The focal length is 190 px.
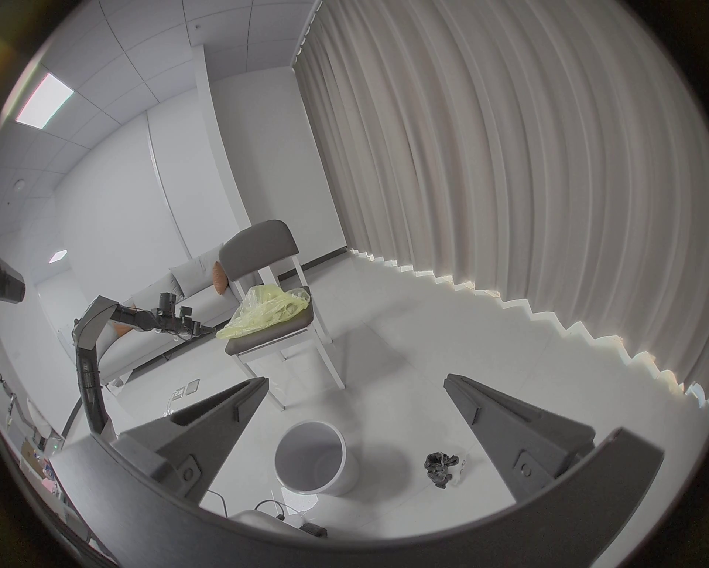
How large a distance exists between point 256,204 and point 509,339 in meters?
2.731

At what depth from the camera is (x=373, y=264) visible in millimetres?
2190

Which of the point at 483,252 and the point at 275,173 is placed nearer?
the point at 483,252

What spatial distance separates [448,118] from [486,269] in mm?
902

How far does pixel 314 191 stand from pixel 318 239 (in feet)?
2.141

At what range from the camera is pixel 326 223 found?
2613mm

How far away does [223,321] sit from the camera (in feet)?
5.418

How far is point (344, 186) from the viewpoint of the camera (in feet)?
6.883

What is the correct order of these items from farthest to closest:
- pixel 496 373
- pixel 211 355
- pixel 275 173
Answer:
1. pixel 275 173
2. pixel 211 355
3. pixel 496 373

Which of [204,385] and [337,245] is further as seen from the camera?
[337,245]

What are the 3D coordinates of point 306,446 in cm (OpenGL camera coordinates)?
(-16.5, -56.0, -53.1)

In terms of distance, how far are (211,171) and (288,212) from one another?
43.58 inches

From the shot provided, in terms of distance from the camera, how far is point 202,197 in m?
1.801

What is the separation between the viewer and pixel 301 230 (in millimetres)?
2483

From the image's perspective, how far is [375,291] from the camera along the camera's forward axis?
63.52 inches

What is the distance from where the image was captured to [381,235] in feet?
6.191

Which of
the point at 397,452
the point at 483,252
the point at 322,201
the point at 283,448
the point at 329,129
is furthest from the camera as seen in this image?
the point at 322,201

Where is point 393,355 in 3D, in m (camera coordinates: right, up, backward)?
(0.207, -0.371, -0.959)

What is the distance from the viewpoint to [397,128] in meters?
1.106

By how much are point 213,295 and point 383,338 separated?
159.4cm

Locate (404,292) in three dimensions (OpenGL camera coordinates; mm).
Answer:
(395, -62, -1470)

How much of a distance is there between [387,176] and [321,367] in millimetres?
1485

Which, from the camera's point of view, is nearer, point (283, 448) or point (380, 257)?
point (283, 448)
